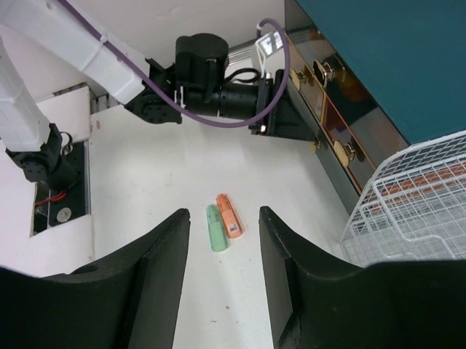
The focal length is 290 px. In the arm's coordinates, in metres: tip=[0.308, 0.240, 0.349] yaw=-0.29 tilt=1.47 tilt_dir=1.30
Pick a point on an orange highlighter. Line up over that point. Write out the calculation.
Orange highlighter: pixel (228, 216)
Spot straight below the gripper: (259, 313)
Error right in the picture ≈ -0.044 m
Error up in the picture ≈ 0.151 m
Picture right, in the arm's axes = (cos(yaw), sin(yaw)) = (cos(-0.29), sin(-0.29)) = (0.958, -0.286)
Picture up, in the arm's axes = (-sin(yaw), cos(yaw)) = (0.286, 0.958)
Move = error right × picture right + error up × picture up = -0.044 × (0.958, -0.286) + 0.151 × (0.286, 0.958) = (0.001, 0.157) m
Goal = tip + move = (0.308, 0.240) + (0.001, 0.157) = (0.309, 0.397) m
Length of the move = √(0.001² + 0.157²) = 0.157 m
Lined up to begin with (within 0.02 m)? 0.157 ≥ 0.02, so no
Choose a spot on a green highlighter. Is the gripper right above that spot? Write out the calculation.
Green highlighter: pixel (219, 241)
Spot straight below the gripper: (259, 313)
Error right in the picture ≈ -0.060 m
Error up in the picture ≈ 0.108 m
Picture right, in the arm's axes = (cos(yaw), sin(yaw)) = (cos(-0.29), sin(-0.29)) = (0.958, -0.286)
Picture up, in the arm's axes = (-sin(yaw), cos(yaw)) = (0.286, 0.958)
Move = error right × picture right + error up × picture up = -0.060 × (0.958, -0.286) + 0.108 × (0.286, 0.958) = (-0.027, 0.121) m
Goal = tip + move = (0.308, 0.240) + (-0.027, 0.121) = (0.281, 0.361) m
Length of the move = √((-0.027)² + 0.121²) = 0.124 m
Lined up (within 0.02 m)? 0.124 ≥ 0.02, so no
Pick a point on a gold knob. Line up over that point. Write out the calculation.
Gold knob: pixel (345, 152)
Spot straight below the gripper: (259, 313)
Error right in the picture ≈ 0.132 m
Error up in the picture ≈ 0.174 m
Picture right, in the arm's axes = (cos(yaw), sin(yaw)) = (cos(-0.29), sin(-0.29)) = (0.958, -0.286)
Picture up, in the arm's axes = (-sin(yaw), cos(yaw)) = (0.286, 0.958)
Move = error right × picture right + error up × picture up = 0.132 × (0.958, -0.286) + 0.174 × (0.286, 0.958) = (0.176, 0.129) m
Goal = tip + move = (0.308, 0.240) + (0.176, 0.129) = (0.484, 0.369) m
Length of the move = √(0.176² + 0.129²) = 0.218 m
Lined up to begin with (within 0.02 m)? 0.218 ≥ 0.02, so no
